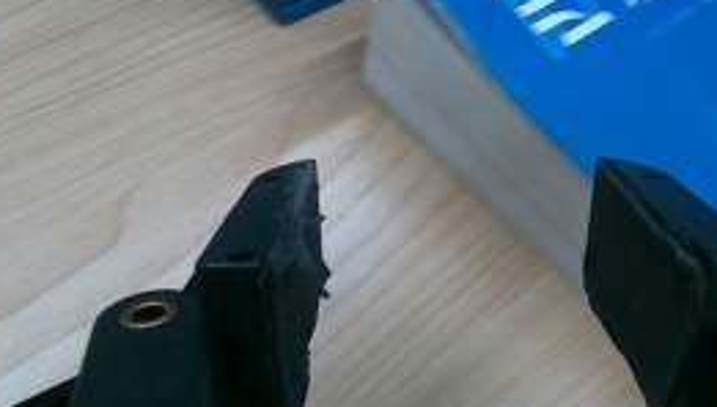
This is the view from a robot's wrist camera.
- Depth estimate for the surface at (276, 111), please.
A. 7.2 in
B. 10.6 in
C. 4.9 in
- A. 7.2 in
- What's the distance to the book at (712, 59) from the camera position?
A. 2.9 in
B. 4.1 in
C. 5.9 in
D. 2.0 in
- C. 5.9 in
- Estimate how far from the lens the surface at (234, 380) is.
A. 4.9 in
B. 3.1 in
- B. 3.1 in
- Report the depth value at the surface at (679, 158).
A. 8.8 in
B. 5.3 in
- B. 5.3 in
- how far away is the surface at (429, 320) from the camera in this shot
A. 10.4 in
B. 5.9 in
- B. 5.9 in
- Range to the surface at (72, 323)?
A. 3.1 in
B. 5.8 in
C. 0.9 in
D. 1.7 in
- B. 5.8 in
- Quick one: depth of the surface at (179, 105)?
A. 7.2 in
B. 3.5 in
- A. 7.2 in
- Find the distance between the book at (712, 59) and the surface at (679, 158).
A. 0.7 in
B. 1.4 in
- B. 1.4 in
